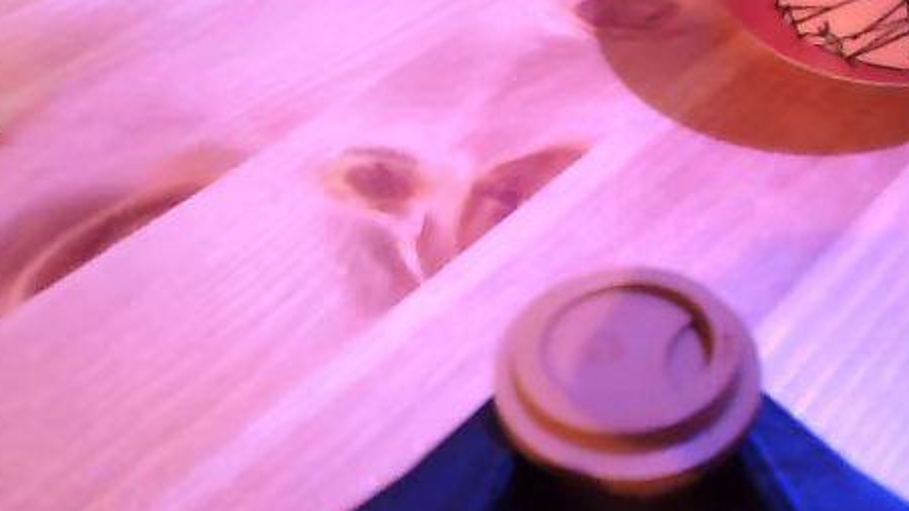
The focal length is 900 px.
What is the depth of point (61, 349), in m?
0.145
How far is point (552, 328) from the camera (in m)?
0.097
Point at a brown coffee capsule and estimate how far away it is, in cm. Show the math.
Pixel: (628, 369)
Opposite edges: (542, 463), (751, 339)
Apparent size = sqrt((751 - 542)^2 + (463 - 339)^2) = 243 px
True size ≈ 2.6 cm
Depth = focal length * true size / apparent size = 900 * 2.6 / 243 = 9.6 cm
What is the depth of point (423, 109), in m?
0.179
